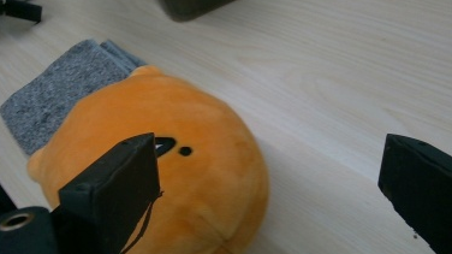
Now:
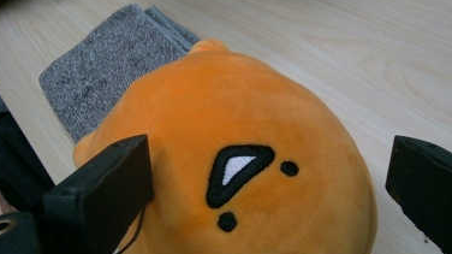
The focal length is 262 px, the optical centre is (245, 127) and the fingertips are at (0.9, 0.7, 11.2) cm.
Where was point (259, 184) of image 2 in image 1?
[161, 161]
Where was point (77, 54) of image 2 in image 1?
[36, 86]
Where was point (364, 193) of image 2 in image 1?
[247, 167]
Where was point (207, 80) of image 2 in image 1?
[131, 95]
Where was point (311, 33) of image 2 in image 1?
[244, 55]
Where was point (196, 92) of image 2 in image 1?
[123, 104]
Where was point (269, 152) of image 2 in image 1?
[171, 141]
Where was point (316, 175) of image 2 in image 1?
[205, 154]
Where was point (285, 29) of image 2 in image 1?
[222, 53]
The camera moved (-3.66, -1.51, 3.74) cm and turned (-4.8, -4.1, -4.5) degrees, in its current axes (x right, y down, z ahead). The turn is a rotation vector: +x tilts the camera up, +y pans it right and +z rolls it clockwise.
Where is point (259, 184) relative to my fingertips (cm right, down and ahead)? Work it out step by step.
In image 1: (161, 161)
Lens distortion: small
Without the rotation = (161, 161) rotated by (4.8, 4.1, 4.5) degrees = (180, 133)
Shift in x = 180 - 259 = -79 px
Pixels from centre = 180 - 245 = -65 px
Depth = (focal length * move right - pixels from centre * move ahead) / shift = (262 * (-3.66) - (-65) * 3.74) / (-79) = (-958.92 - (-243.1)) / (-79) = -715.82 / (-79) = 9.1 cm
Right of the camera = (x - centre x) * depth / focal length = (259 - 245) * 9.1 / 262 = 0.5 cm
Down from the camera = (y - centre y) * depth / focal length = (184 - 127) * 9.1 / 262 = 2.0 cm
Offset = (right, down, depth) - fingertips = (0.5, 2.0, 9.1) - (0.9, 0.7, 11.2) = (-0.4, 1.3, -2.1) cm
Between the fingers? yes
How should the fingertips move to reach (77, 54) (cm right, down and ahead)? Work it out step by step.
In image 1: (36, 86)
Lens distortion: small, but the parallax is too slight for a reliable depth
Estimated depth ≈ 25.6 cm
Right of the camera ≈ -16.6 cm
Down from the camera ≈ -7.2 cm
Offset = (right, down, depth) - fingertips = (-16.6, -7.2, 25.6) - (0.9, 0.7, 11.2) = (-17.5, -7.9, 14.4) cm
Between the fingers? no
